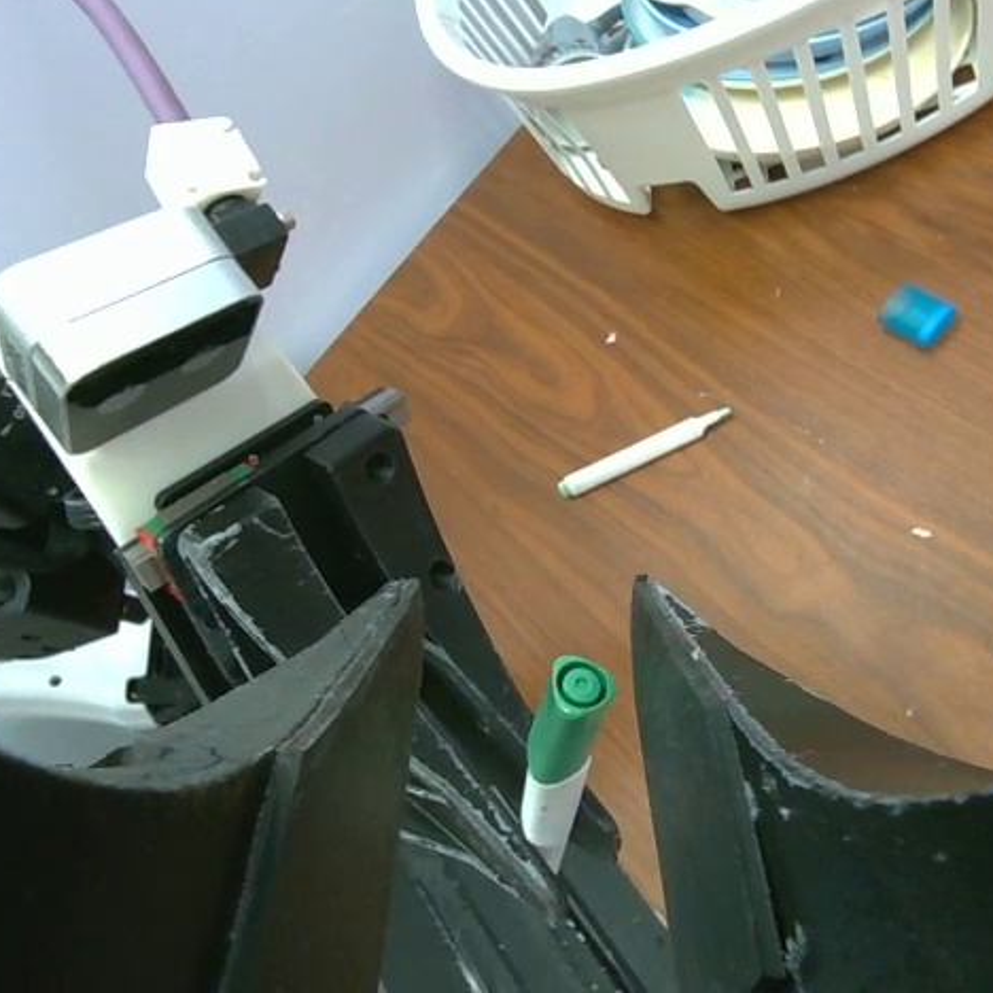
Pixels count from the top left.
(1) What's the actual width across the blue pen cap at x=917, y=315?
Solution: Approximately 3.2 cm
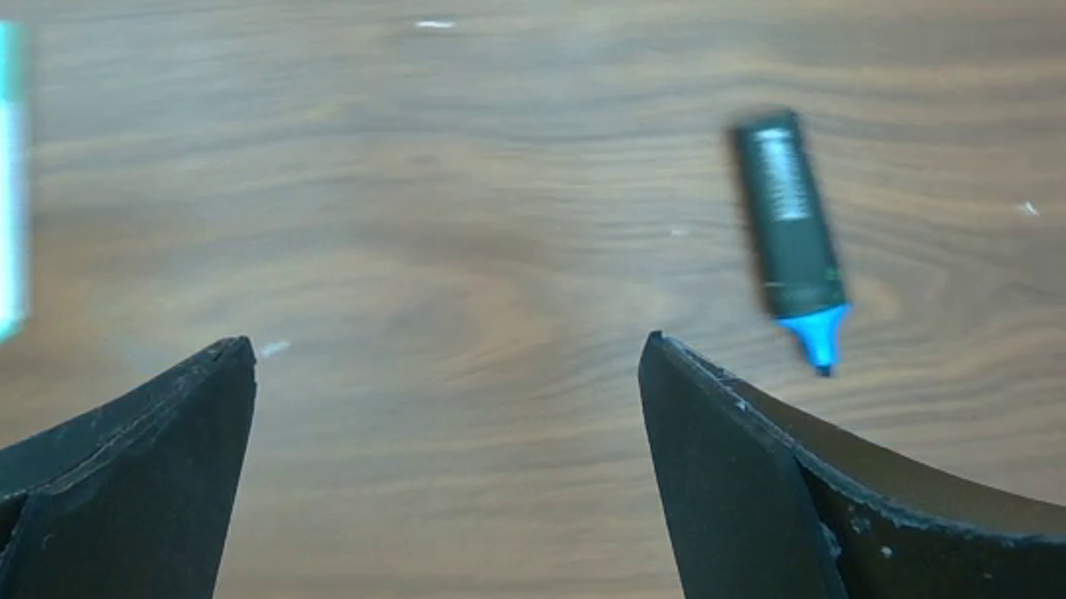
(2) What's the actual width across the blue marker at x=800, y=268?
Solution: Approximately 2.5 cm
